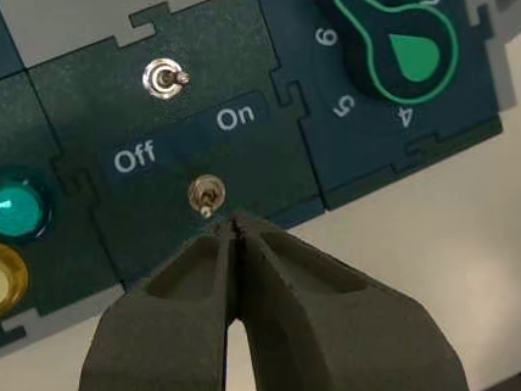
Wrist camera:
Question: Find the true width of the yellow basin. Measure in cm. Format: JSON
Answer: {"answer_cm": null}

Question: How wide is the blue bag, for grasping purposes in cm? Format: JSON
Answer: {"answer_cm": null}

